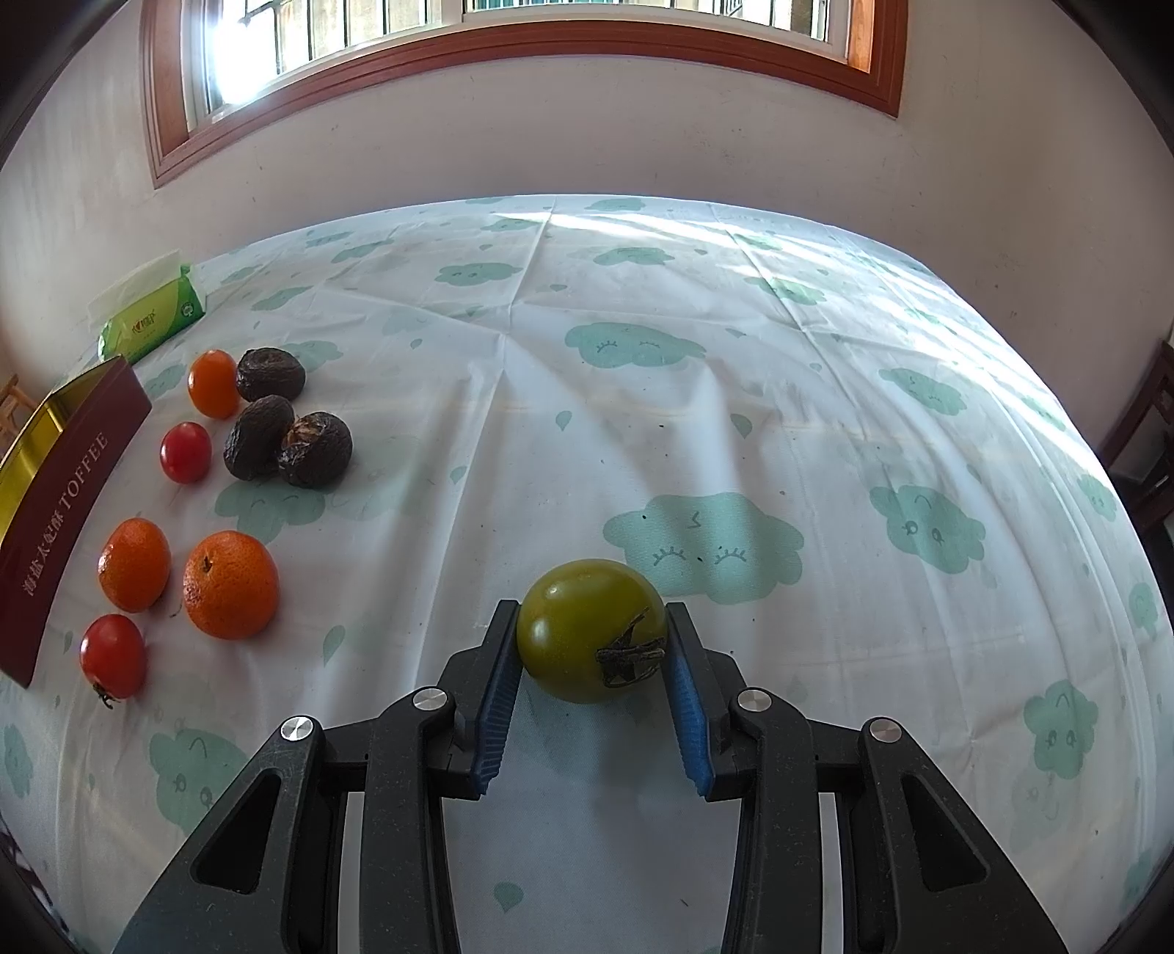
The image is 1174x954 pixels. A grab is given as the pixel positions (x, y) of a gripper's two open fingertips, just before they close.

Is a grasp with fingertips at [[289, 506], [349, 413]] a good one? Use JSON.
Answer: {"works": true}

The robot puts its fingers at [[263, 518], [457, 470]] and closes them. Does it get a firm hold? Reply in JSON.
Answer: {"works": false, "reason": "misses"}

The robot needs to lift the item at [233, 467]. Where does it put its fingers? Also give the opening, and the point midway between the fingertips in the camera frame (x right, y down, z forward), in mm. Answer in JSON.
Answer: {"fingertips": [[264, 501], [318, 409]], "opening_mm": 56, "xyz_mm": [-128, -20, 164]}

